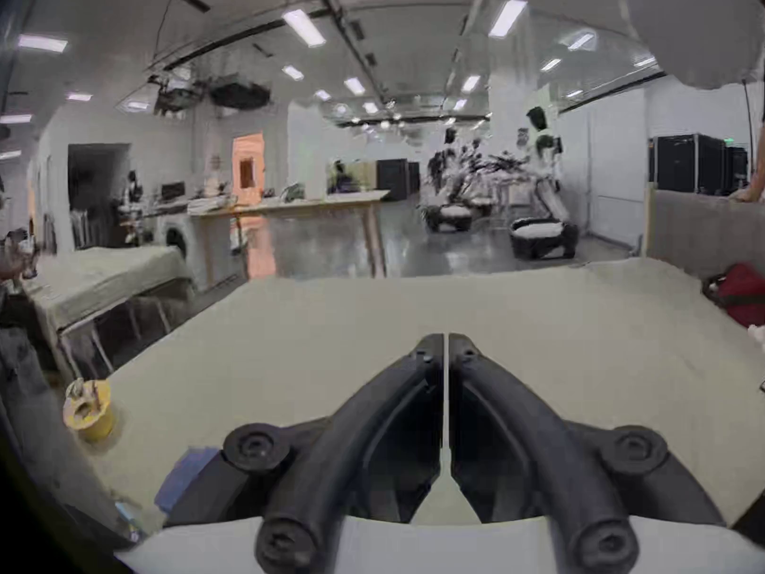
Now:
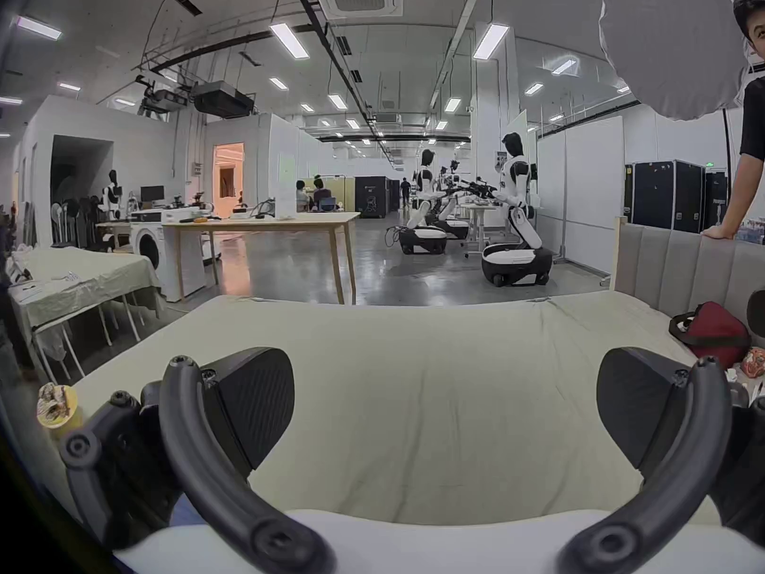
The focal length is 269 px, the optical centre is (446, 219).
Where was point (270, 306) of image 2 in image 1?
[311, 282]
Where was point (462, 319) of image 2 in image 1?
[506, 285]
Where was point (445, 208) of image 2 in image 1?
[468, 187]
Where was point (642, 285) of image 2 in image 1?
[673, 250]
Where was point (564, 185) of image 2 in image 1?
[587, 159]
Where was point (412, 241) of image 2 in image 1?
[438, 219]
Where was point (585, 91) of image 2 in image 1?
[602, 66]
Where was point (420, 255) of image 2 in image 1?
[447, 234]
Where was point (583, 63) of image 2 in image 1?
[600, 38]
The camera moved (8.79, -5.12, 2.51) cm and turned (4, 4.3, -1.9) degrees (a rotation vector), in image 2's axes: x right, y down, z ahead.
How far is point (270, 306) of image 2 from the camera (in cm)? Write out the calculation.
In image 1: (311, 282)
Lens distortion: too large to triangulate
Depth by eye ≈ 98.1 cm
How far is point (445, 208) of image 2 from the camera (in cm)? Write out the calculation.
In image 1: (468, 187)
Lens distortion: small
Corrected for the turn = (468, 187) rotated by (-4, -4.3, 1.9) degrees = (448, 206)
Shift in x = 448 - 445 = 3 px, too small to triangulate
Depth by eye ≈ 521.3 cm
